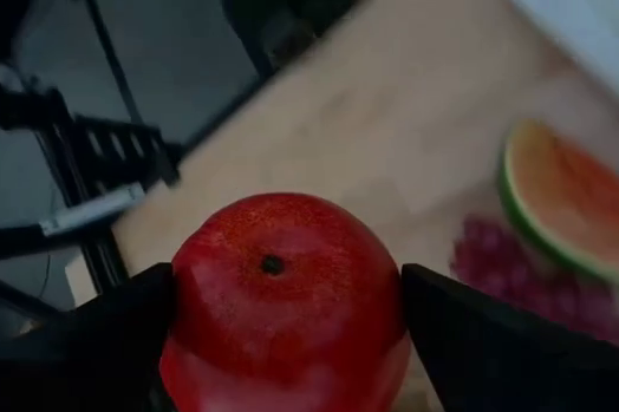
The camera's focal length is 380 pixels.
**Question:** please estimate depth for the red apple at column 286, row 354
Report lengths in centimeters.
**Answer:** 8.7

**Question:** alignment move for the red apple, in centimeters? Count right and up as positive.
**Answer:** (-0.4, -0.4)

